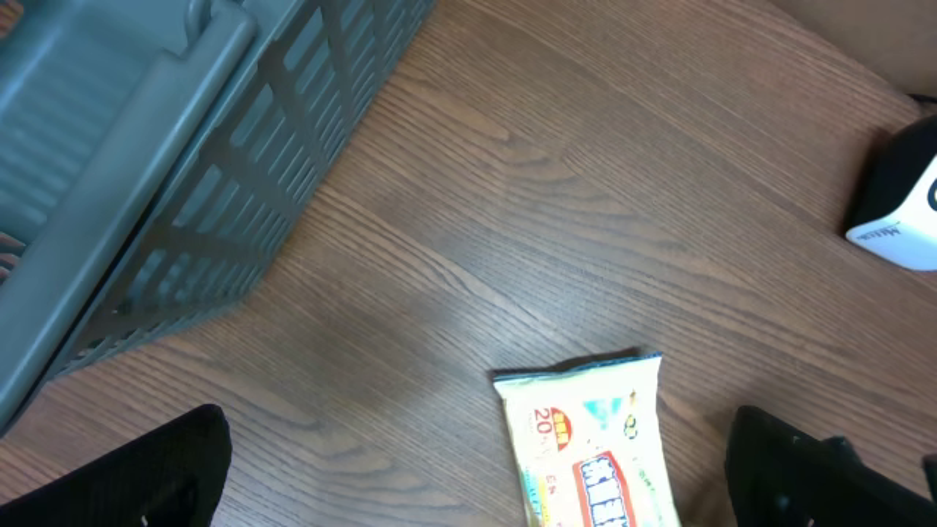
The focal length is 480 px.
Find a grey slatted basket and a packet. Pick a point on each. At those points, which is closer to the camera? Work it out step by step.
Grey slatted basket: pixel (170, 145), depth ≈ 13.2 cm
Packet: pixel (580, 410), depth ≈ 38.9 cm
Compare the depths: 13.2 < 38.9
Answer: grey slatted basket
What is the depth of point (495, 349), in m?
0.393
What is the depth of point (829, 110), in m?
0.449
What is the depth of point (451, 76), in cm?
40.8
